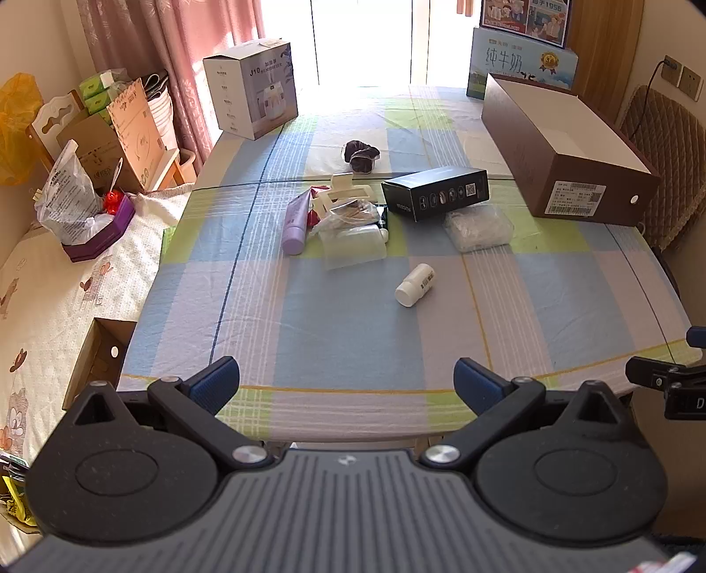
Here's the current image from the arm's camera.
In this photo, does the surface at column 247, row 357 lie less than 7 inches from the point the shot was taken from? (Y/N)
N

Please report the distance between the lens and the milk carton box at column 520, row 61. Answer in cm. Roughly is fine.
58 centimetres

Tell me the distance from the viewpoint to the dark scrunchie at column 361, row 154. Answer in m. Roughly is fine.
0.48 metres

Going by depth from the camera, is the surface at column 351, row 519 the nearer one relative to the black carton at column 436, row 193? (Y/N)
Y

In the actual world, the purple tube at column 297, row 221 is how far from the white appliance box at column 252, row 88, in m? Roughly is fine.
0.32 metres

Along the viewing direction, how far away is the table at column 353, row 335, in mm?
331 millimetres

